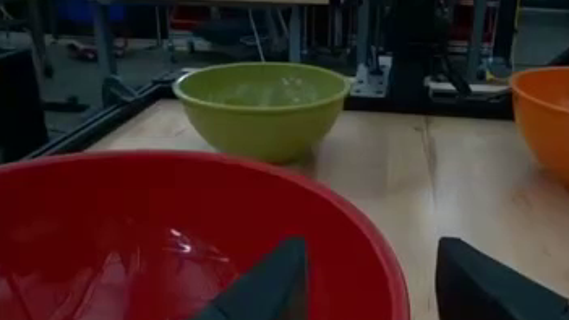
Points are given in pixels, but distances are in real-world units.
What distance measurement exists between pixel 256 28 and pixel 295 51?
0.466 m

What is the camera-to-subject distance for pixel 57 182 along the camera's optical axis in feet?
0.926

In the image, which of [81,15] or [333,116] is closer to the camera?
[333,116]

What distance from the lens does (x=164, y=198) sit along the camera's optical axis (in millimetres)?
290

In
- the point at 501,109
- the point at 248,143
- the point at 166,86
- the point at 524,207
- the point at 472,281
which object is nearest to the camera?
the point at 472,281

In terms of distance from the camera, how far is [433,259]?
0.400 m

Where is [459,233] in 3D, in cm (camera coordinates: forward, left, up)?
(43.2, -14.9, -6.2)

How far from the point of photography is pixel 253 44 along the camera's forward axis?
347.3 cm

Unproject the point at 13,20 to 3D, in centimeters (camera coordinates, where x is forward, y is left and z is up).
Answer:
(386.3, 187.6, 97.1)

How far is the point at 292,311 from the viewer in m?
0.079

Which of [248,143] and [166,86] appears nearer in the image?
[248,143]

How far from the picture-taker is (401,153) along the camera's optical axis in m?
0.591

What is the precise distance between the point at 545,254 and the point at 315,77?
331 millimetres

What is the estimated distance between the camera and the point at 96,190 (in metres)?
0.288

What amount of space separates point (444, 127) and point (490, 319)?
62.2 cm

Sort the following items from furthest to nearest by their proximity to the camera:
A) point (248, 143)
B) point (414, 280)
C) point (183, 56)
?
point (183, 56), point (248, 143), point (414, 280)

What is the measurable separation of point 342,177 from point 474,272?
0.455m

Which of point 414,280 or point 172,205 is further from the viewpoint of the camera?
point 414,280

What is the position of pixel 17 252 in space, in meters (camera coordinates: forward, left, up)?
(0.278, 0.135, -0.047)

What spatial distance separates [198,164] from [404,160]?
0.345 m

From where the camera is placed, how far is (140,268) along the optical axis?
29.0 cm

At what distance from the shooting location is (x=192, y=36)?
3721 millimetres

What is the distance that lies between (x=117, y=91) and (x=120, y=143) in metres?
0.136
